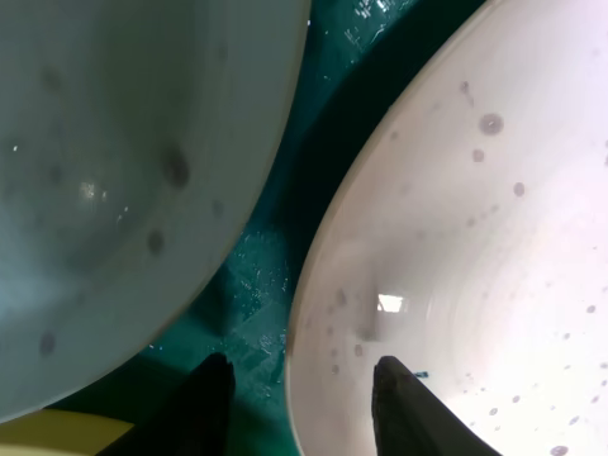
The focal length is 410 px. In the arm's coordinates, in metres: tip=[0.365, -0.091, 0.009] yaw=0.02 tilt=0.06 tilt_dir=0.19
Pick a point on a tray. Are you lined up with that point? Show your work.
Tray: pixel (278, 241)
Spot straight below the gripper: (298, 349)
Error right in the image ~ -0.005 m
Error up in the image ~ 0.028 m
Image right, in the arm's axes = (cos(yaw), sin(yaw)) = (cos(0.02), sin(0.02)) = (1.000, 0.020)
Image up, in the arm's axes = (-sin(yaw), cos(yaw)) = (-0.020, 1.000)
Move = error right * image right + error up * image up = -0.005 * (1.000, 0.020) + 0.028 * (-0.020, 1.000) = (-0.006, 0.028) m
Target = tip + move = (0.365, -0.091) + (-0.006, 0.028) = (0.359, -0.063) m
Length of the move = sqrt((-0.006)**2 + 0.028**2) = 0.029 m
Lined up (within 0.02 m)? 0.029 >= 0.02, so no
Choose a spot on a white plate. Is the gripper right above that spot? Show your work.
White plate: pixel (530, 228)
Spot straight below the gripper: (298, 349)
Error right in the image ~ 0.057 m
Error up in the image ~ 0.030 m
Image right, in the arm's axes = (cos(yaw), sin(yaw)) = (cos(0.02), sin(0.02)) = (1.000, 0.020)
Image up, in the arm's axes = (-sin(yaw), cos(yaw)) = (-0.020, 1.000)
Move = error right * image right + error up * image up = 0.057 * (1.000, 0.020) + 0.030 * (-0.020, 1.000) = (0.056, 0.031) m
Target = tip + move = (0.365, -0.091) + (0.056, 0.031) = (0.421, -0.060) m
Length of the move = sqrt(0.056**2 + 0.031**2) = 0.064 m
Lined up (within 0.02 m)? 0.064 >= 0.02, so no
